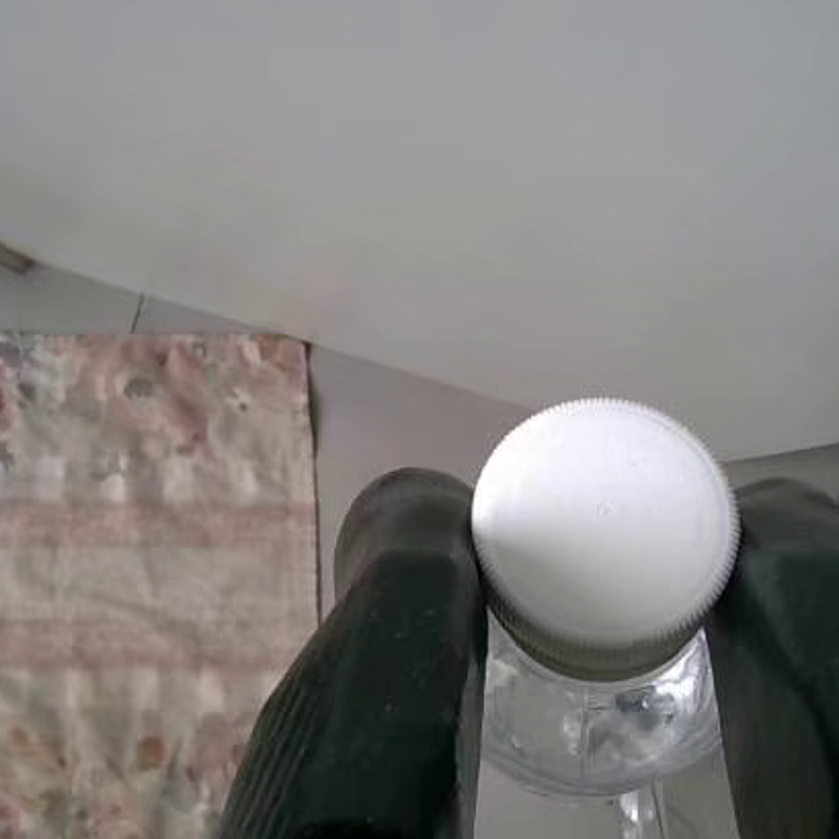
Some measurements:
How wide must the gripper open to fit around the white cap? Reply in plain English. It's about 2.7 centimeters across.
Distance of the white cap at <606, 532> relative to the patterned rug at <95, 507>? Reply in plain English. approx 67.7 centimeters
